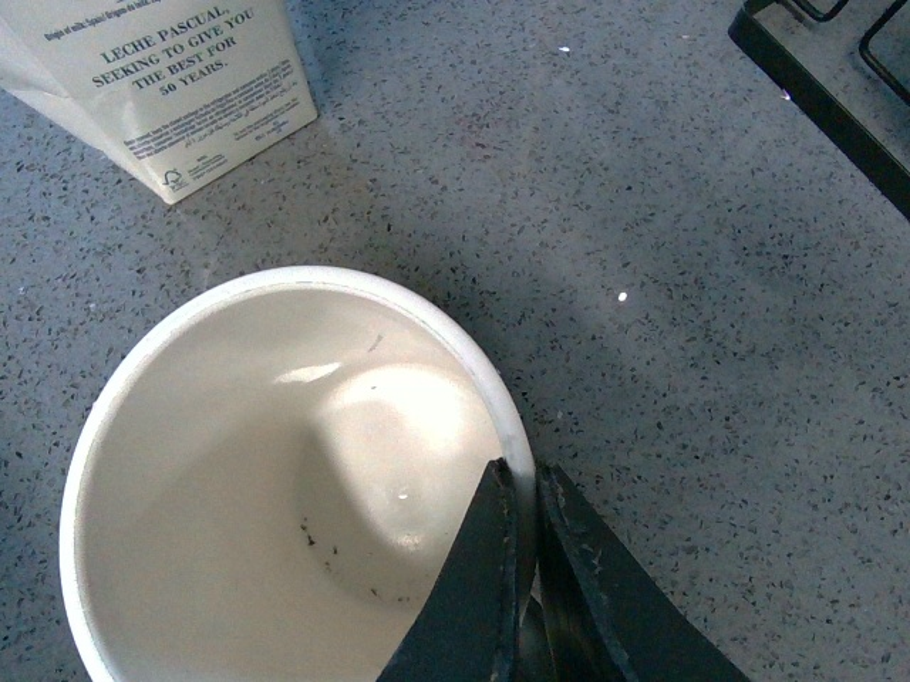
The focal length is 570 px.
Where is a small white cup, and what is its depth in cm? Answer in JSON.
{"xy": [286, 448], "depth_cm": 16.3}
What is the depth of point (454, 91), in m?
0.247
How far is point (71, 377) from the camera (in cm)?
21.0
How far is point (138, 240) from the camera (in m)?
0.225
